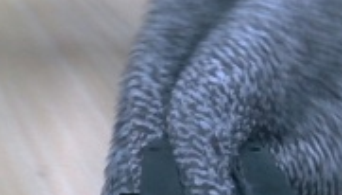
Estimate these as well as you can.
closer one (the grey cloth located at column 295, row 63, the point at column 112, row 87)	The grey cloth located at column 295, row 63.
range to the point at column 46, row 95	21.5 centimeters.
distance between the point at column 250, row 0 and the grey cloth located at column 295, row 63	2.3 centimeters.
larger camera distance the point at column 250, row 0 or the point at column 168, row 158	The point at column 250, row 0.
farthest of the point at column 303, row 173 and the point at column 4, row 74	The point at column 4, row 74.
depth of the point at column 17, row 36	24.4 centimeters.
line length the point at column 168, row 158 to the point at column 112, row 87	12.9 centimeters.
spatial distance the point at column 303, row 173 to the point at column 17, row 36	19.5 centimeters.
